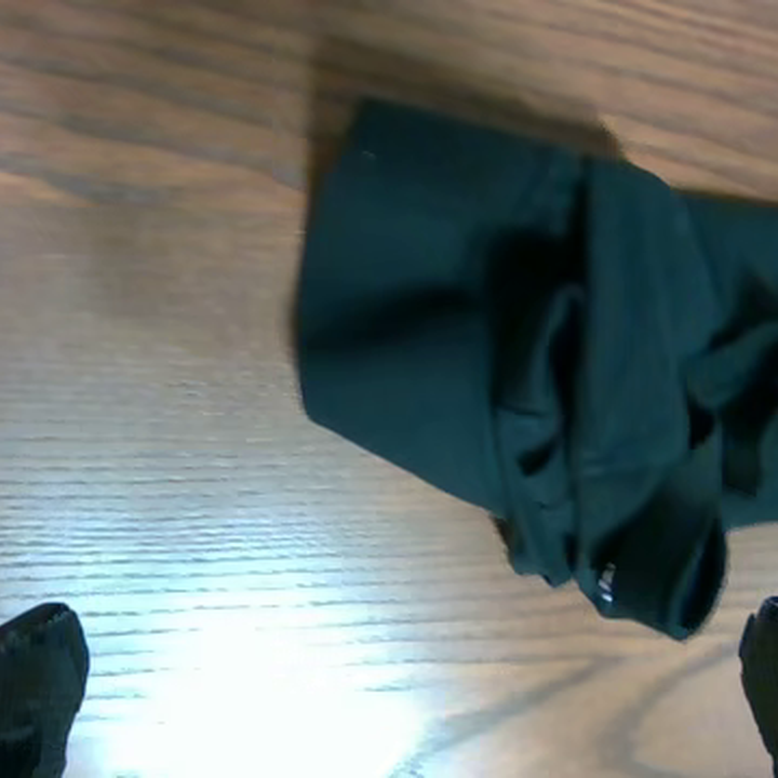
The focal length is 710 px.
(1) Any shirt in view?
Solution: Yes
